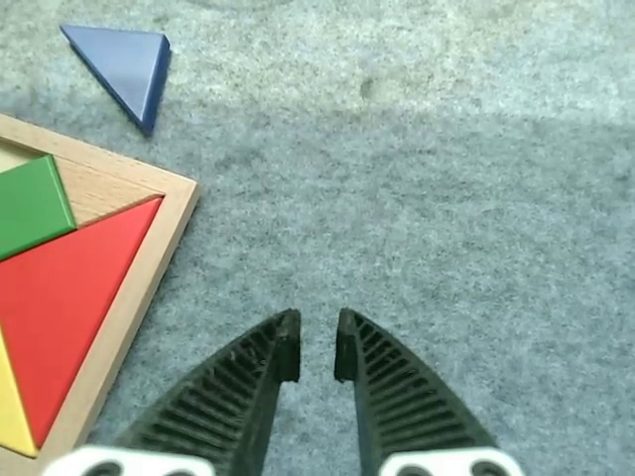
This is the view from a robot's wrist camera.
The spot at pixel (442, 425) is 8.0 cm above the work surface.
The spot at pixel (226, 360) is 6.8 cm above the work surface.
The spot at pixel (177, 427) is 8.5 cm above the work surface.
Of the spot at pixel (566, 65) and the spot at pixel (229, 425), the spot at pixel (566, 65) is lower.
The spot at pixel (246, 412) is 8.0 cm above the work surface.
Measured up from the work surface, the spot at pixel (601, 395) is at 0.0 cm.
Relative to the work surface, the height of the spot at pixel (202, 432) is 8.5 cm.
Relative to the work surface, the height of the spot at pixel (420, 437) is 8.2 cm.
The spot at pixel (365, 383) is 6.9 cm above the work surface.
